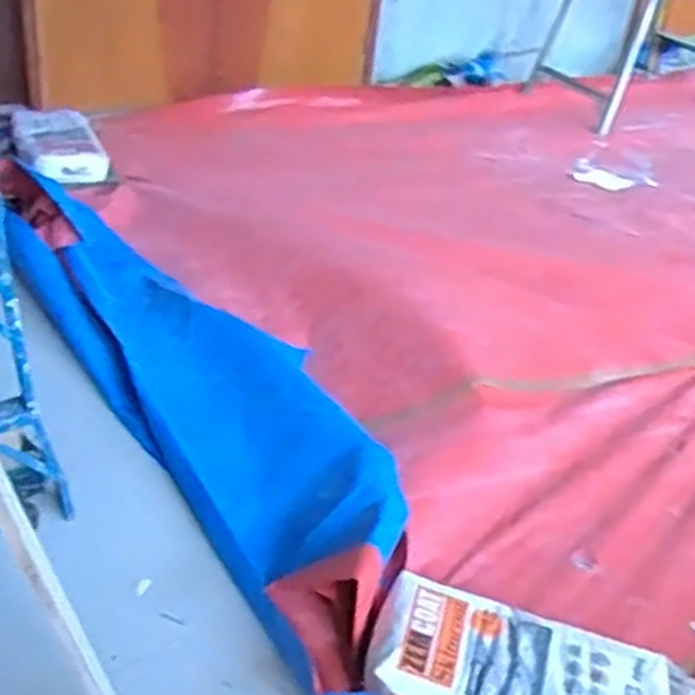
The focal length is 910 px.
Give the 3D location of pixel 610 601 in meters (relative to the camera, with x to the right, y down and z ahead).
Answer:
(0.560, 0.544, 2.008)

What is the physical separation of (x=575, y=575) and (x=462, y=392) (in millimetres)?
571

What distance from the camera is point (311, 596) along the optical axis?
176.3cm

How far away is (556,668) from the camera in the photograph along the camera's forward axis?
5.502ft

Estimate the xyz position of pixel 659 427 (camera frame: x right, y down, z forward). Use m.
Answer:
(0.821, 0.211, 2.476)

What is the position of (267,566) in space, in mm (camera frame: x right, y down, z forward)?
(-164, 443, 1850)

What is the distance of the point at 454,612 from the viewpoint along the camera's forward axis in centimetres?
174.4

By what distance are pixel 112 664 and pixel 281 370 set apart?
87.3 cm

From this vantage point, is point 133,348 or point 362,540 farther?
point 133,348

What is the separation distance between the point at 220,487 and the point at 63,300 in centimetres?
88.7

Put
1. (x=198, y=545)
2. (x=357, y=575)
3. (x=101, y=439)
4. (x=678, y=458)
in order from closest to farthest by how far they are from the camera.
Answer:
(x=357, y=575) → (x=198, y=545) → (x=101, y=439) → (x=678, y=458)

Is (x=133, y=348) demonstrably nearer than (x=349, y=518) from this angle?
No

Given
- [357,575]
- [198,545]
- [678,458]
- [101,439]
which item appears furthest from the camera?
[678,458]

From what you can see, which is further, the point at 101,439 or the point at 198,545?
the point at 101,439

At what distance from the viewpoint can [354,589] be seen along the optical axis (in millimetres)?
1710

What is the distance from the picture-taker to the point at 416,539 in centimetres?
199.9

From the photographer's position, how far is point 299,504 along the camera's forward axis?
196.3 cm

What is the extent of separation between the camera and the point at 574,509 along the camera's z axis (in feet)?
7.166

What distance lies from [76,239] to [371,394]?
1.062m

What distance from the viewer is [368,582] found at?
5.701 ft

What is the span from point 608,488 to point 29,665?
4.499 ft

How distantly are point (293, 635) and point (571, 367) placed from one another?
124.6 centimetres

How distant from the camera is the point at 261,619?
1776 mm
